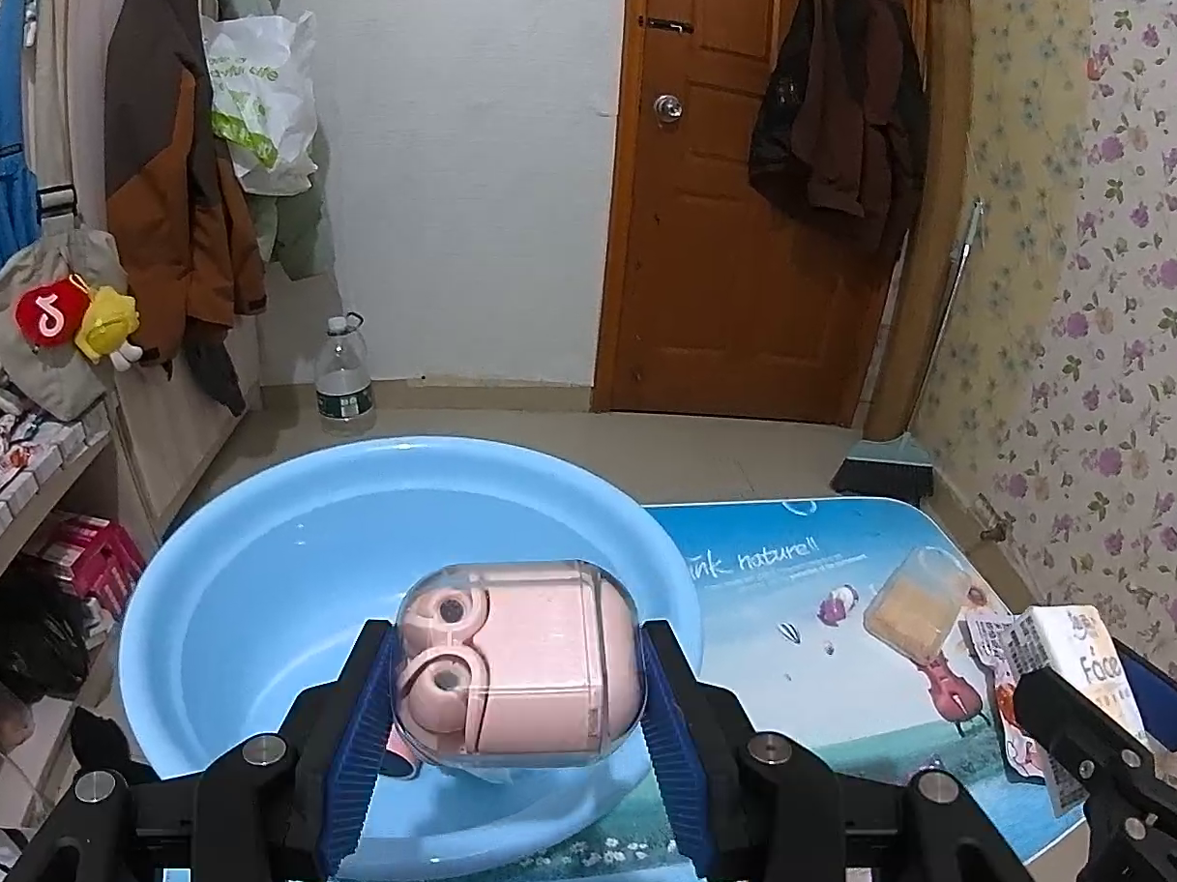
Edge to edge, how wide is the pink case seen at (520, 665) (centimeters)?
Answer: 4.3 centimeters
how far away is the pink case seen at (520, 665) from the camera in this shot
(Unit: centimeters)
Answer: 9.9 centimeters
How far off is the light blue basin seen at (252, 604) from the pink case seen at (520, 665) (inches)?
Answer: 9.9 inches
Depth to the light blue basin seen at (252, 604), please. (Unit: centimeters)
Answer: 30.0 centimeters
